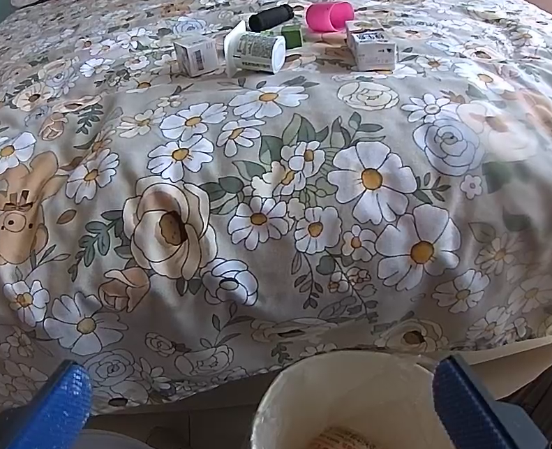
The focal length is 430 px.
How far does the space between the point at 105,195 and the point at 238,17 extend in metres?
0.548

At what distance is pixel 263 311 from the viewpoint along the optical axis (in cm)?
37.8

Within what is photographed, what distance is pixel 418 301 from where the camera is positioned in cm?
41.8

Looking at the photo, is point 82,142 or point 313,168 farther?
point 82,142

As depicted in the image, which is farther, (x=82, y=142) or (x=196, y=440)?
(x=196, y=440)

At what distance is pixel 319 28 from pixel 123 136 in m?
0.394

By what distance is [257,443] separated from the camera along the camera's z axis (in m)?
0.438

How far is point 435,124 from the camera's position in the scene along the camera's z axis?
38.9cm

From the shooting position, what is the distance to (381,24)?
2.124 ft

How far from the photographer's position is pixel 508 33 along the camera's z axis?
2.093ft

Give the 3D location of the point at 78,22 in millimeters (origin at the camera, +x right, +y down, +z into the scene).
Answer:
(-561, -587, 1038)

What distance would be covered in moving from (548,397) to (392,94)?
14.46 inches

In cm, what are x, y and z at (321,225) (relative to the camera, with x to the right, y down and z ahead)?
(3.9, 0.0, 36.3)

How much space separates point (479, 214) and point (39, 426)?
372mm

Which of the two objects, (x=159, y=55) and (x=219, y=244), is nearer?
(x=219, y=244)

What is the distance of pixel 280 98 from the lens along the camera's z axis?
44.4cm

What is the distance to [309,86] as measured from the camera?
458 millimetres

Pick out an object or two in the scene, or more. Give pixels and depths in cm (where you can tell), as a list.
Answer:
- small white carton [199, 55]: 54.7 cm
- small green block [292, 34]
